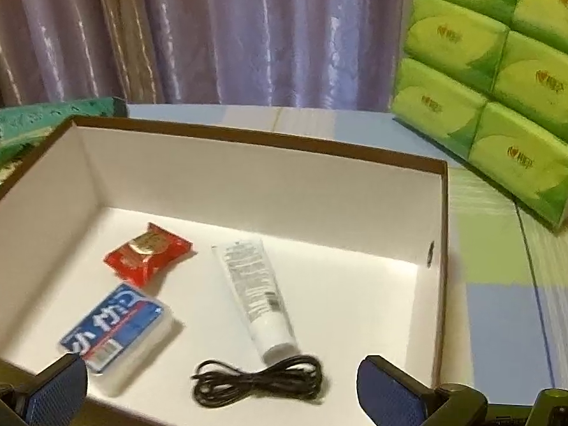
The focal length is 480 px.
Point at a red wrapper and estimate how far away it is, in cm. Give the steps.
Position in the image: (147, 253)
Edge pixels: (118, 275), (173, 234)
Size in pixels = √((173 − 118)² + (275 − 234)²) = 69 px
Physical size ≈ 6.2 cm
Depth = focal length × physical size / size in pixels = 480 × 6.2 / 69 = 43.1 cm
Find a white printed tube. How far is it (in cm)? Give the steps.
Position in the image: (250, 277)
Edge pixels: (239, 307), (278, 291)
Size in pixels = √((278 − 239)² + (307 − 291)²) = 42 px
Physical size ≈ 3.5 cm
Depth = focal length × physical size / size in pixels = 480 × 3.5 / 42 = 40.0 cm
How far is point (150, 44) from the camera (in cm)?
134.3
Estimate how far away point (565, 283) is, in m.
0.377
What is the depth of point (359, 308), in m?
0.390
